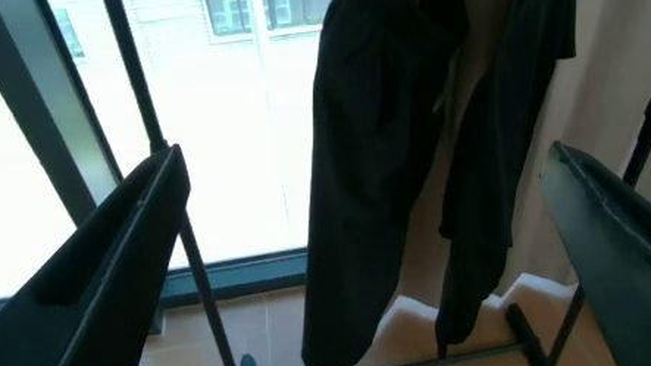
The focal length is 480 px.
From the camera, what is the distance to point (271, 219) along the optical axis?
1.625 m

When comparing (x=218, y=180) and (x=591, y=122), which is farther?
(x=218, y=180)

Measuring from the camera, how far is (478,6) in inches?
26.26

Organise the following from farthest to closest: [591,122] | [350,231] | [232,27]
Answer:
1. [232,27]
2. [591,122]
3. [350,231]

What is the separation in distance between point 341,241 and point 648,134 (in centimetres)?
50.1

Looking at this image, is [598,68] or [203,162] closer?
[598,68]

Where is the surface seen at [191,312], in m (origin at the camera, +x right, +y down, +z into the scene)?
(-0.425, 0.413, 1.524)

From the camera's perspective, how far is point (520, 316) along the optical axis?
4.383ft

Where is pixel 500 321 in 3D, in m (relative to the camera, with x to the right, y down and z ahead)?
(0.507, 0.399, 1.362)

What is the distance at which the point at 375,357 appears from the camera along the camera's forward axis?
4.254 ft

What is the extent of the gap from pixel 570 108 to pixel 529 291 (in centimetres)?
70.4

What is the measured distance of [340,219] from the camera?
0.694 metres

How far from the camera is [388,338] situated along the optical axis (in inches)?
52.80

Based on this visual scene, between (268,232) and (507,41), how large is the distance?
3.843 ft

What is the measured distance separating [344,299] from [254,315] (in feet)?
2.604

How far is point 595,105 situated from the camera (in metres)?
0.918

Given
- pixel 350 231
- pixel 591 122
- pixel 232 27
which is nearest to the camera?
pixel 350 231

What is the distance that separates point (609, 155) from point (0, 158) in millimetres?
1558

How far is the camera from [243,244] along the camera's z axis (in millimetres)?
1669

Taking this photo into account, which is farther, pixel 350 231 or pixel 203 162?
pixel 203 162

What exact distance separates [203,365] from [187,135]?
66.7 cm

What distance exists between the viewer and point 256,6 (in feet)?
3.933

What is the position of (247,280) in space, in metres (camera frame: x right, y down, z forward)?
(-0.250, 0.314, 1.548)
